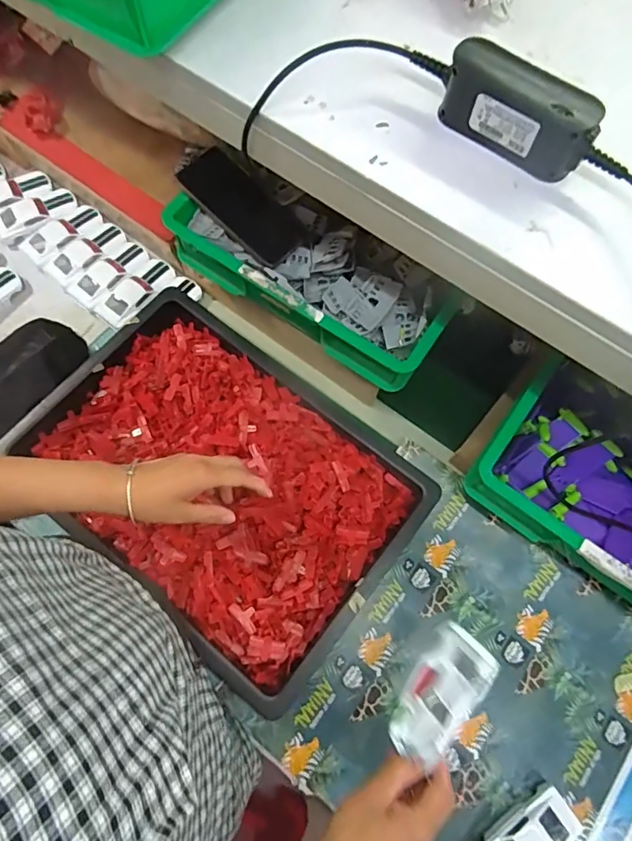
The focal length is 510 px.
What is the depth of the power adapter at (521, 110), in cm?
40.1
